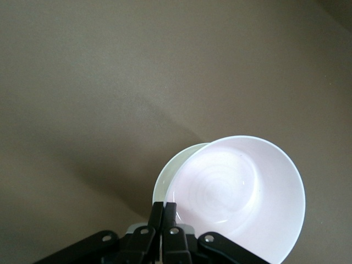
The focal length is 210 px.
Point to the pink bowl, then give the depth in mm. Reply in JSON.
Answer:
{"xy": [236, 193], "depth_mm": 197}

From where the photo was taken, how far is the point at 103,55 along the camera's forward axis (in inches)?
9.28

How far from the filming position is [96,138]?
239 mm

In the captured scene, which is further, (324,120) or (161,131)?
(324,120)

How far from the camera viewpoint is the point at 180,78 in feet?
0.832

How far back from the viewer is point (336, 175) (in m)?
0.305

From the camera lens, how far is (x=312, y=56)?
286 millimetres

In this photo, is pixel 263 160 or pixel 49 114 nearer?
pixel 263 160

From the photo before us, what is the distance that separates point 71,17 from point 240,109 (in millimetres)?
220

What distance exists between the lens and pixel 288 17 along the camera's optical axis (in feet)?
0.904

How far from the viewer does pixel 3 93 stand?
8.62 inches

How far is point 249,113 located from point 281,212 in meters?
0.133

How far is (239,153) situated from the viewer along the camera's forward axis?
0.622ft

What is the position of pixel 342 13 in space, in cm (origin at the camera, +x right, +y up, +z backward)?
(22.6, 16.6, -29.1)

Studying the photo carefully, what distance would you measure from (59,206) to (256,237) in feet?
0.678

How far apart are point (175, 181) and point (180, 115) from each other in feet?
0.300

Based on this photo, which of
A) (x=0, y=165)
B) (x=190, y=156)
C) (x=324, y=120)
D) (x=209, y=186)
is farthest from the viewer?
(x=324, y=120)

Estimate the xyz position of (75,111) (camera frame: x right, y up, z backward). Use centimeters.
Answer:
(-11.3, 2.5, -23.3)
